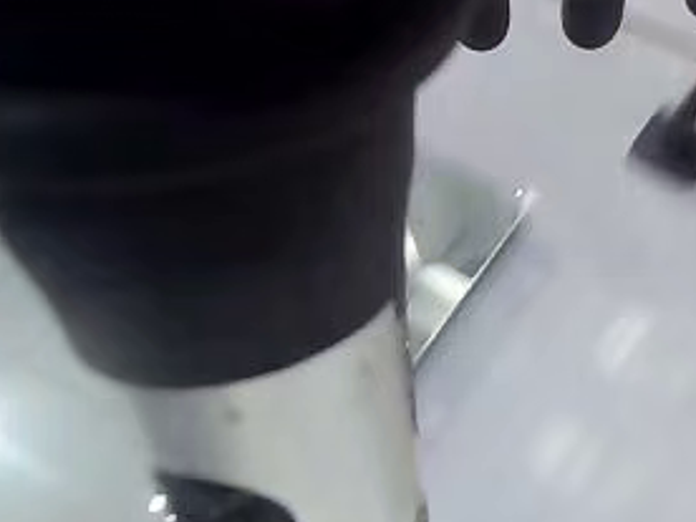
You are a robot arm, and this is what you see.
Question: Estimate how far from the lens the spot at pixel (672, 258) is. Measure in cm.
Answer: 49.0

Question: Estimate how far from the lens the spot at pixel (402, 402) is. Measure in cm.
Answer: 8.3

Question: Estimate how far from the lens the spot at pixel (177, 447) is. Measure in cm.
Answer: 6.9

